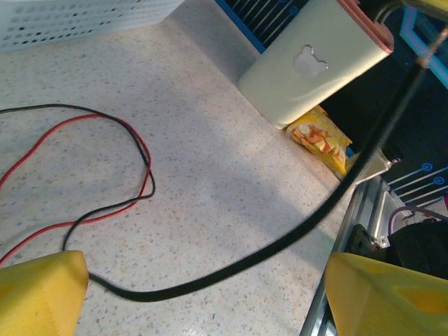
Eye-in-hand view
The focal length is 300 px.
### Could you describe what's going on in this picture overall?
A gripper with yellow fingers is over a pale speckled surface, where thin red and black wires lie in loose curves and a thicker black cable stretches across the view. Towards the back are a cream container with a bear-shaped mark, a yellow snack packet and a white basket-like item. Dark and metallic objects fill the right side.

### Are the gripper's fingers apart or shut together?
Open, with the fingers apart

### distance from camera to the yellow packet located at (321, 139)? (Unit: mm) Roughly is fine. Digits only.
523

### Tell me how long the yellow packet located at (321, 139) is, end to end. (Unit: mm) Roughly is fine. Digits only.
114

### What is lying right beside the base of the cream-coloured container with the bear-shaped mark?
A yellow snack packet is lying next to the base of the container.

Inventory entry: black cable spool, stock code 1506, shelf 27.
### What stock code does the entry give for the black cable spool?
The stock code for the black cable spool is 1506.

